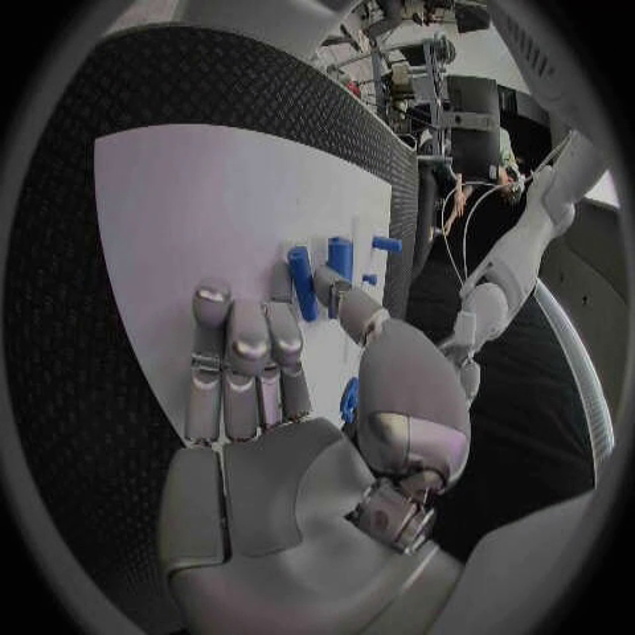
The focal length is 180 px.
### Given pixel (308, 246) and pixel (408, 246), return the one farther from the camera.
Looks like pixel (408, 246).

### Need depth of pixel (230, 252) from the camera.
Approximately 0.103 metres.

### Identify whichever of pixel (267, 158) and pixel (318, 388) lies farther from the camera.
It's pixel (318, 388).

